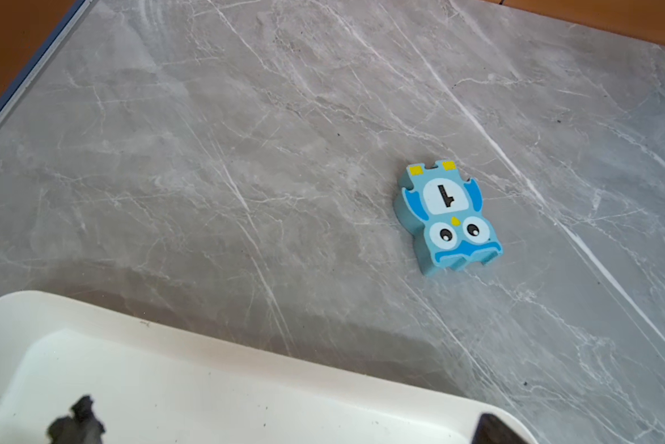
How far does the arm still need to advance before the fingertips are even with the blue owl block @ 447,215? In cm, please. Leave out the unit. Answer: 15.8
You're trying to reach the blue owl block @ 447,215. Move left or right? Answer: right
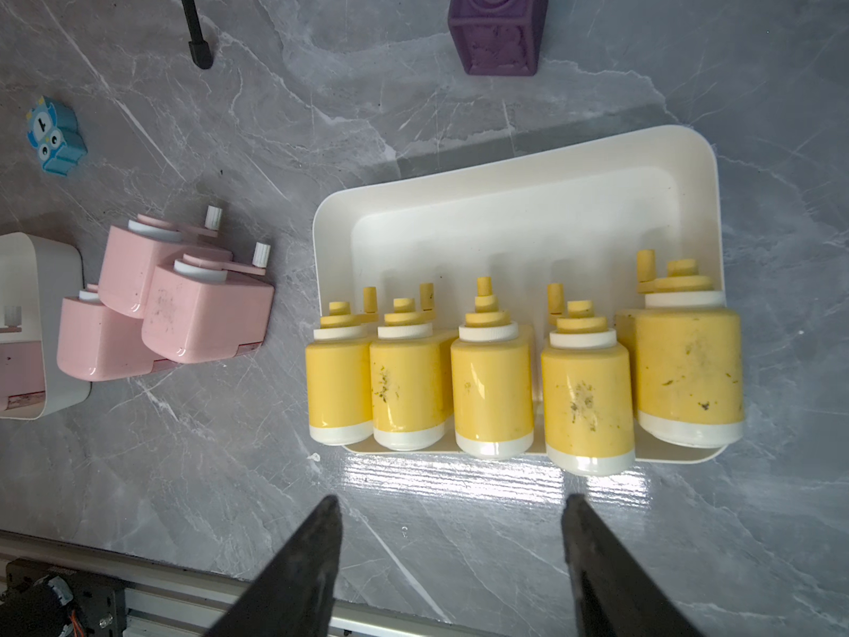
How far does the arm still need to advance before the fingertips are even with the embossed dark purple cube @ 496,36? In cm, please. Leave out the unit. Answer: 22.4
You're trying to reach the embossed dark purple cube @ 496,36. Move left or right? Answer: right
